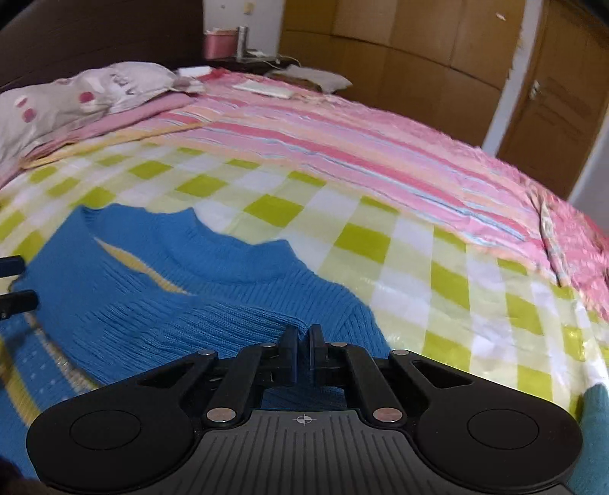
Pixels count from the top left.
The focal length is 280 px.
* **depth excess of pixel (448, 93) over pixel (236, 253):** 125.6 cm
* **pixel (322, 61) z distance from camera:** 171.3 cm
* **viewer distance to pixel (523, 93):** 154.5 cm
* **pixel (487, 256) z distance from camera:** 35.3 cm
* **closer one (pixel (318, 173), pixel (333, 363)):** pixel (333, 363)
